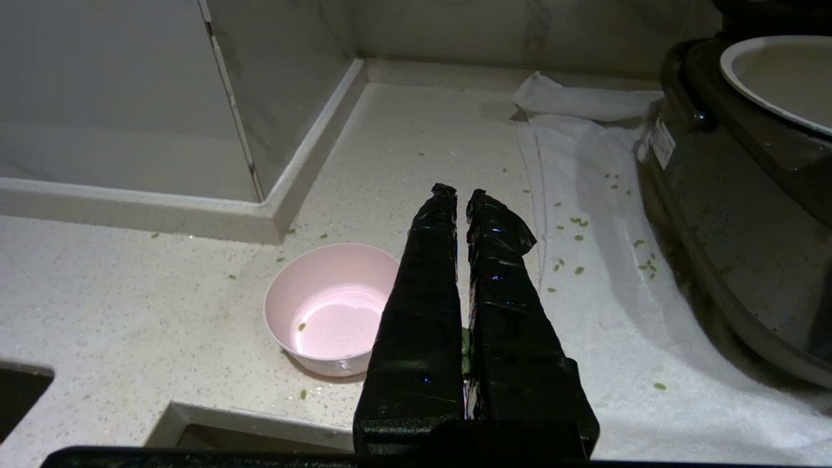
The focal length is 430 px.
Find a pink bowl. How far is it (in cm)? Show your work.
Location: (330, 288)
Edge pixels: (305, 366), (343, 243)
Size in pixels = sqrt((343 - 305)^2 + (366 - 243)^2) = 129 px
True size: about 11.0 cm
Depth = focal length * true size / size in pixels = 430 * 11.0 / 129 = 36.7 cm
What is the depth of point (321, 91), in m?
0.55
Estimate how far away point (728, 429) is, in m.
0.30
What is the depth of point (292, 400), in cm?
32.0
